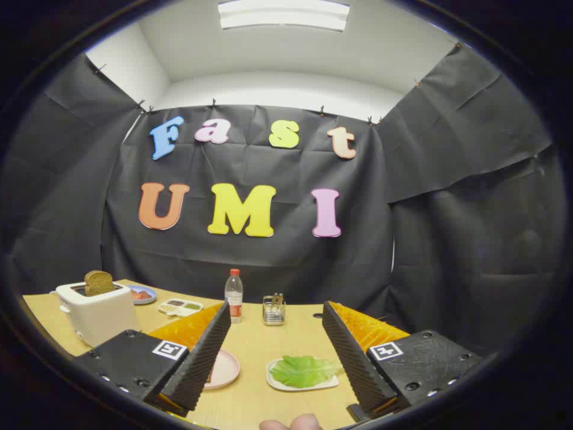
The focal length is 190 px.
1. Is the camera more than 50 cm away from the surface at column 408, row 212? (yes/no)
Yes
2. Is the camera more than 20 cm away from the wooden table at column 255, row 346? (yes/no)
Yes
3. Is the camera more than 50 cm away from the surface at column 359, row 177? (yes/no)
Yes
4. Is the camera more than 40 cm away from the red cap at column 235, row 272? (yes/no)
Yes
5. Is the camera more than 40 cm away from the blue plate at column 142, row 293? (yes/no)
Yes
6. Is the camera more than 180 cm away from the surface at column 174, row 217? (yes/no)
No
